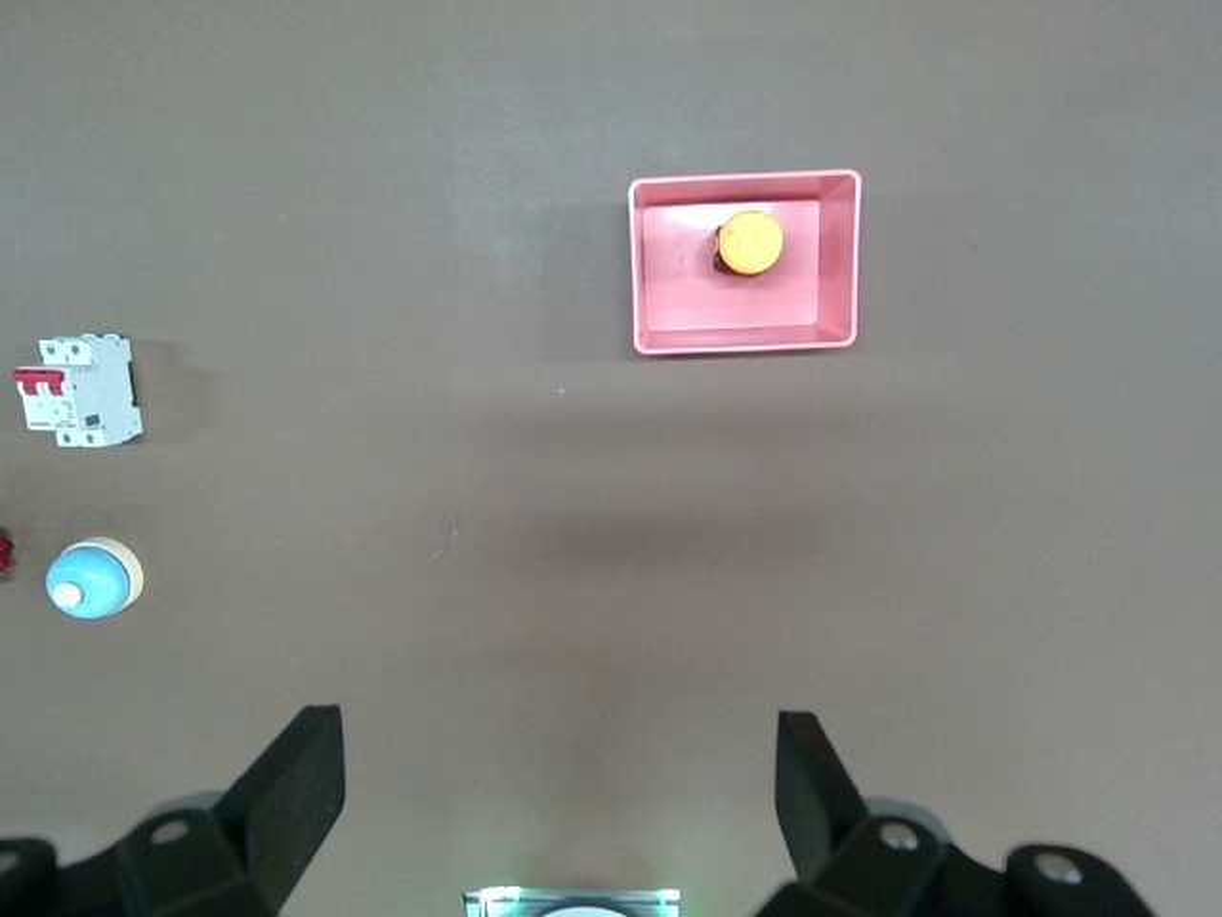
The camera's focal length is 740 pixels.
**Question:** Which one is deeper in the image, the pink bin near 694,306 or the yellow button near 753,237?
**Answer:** Looks like the pink bin.

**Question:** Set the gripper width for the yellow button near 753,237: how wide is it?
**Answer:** Probably around 1.6 in.

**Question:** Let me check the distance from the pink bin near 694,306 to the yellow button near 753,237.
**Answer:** 3.8 in

